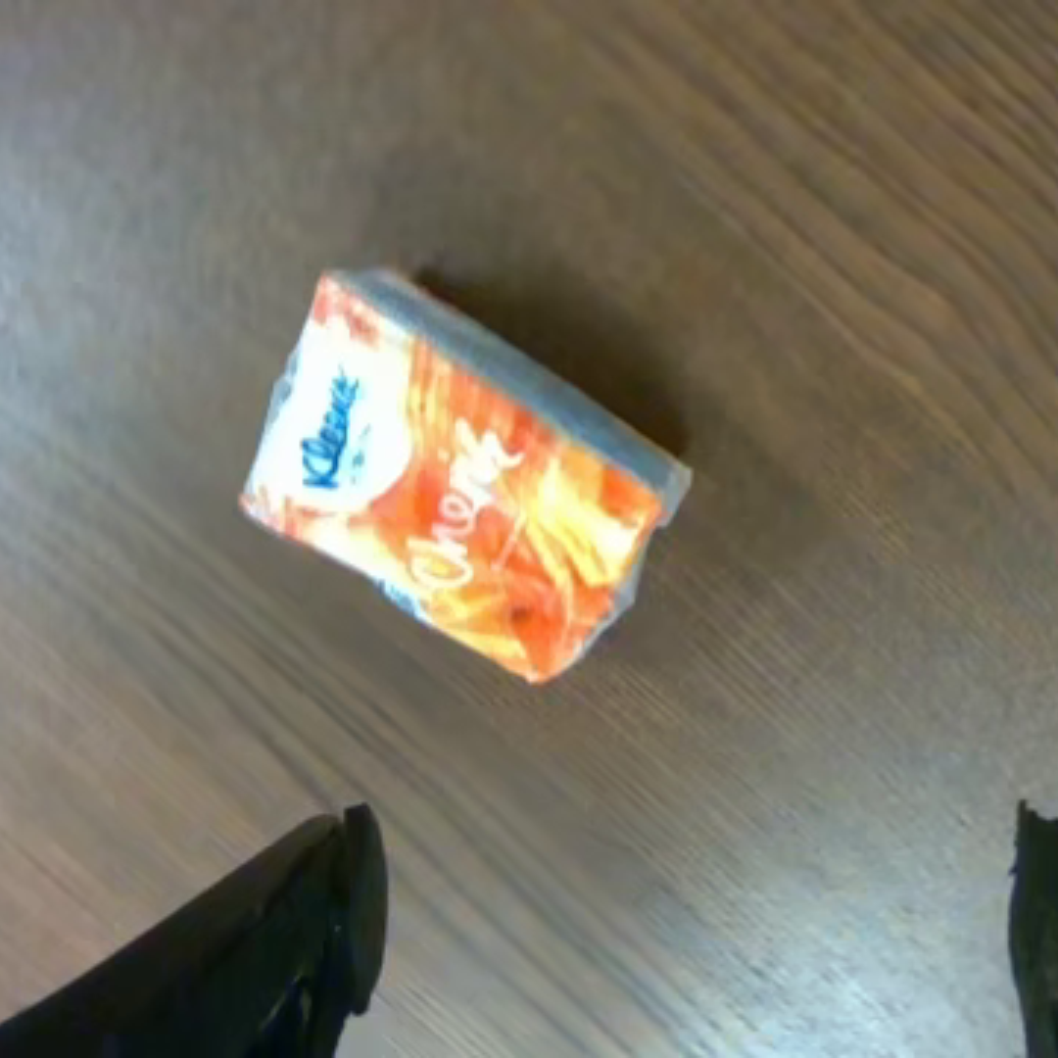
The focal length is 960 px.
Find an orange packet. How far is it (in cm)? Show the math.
Position in the image: (448, 471)
Edge pixels: (286, 373), (632, 583)
Size in pixels = sqrt((632 - 286)**2 + (583 - 373)**2) = 405 px
Actual size ~ 7.6 cm
Depth = focal length * actual size / size in pixels = 960 * 7.6 / 405 = 18.0 cm
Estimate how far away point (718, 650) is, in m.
0.204
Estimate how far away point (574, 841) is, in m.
0.219
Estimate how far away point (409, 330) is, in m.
0.169
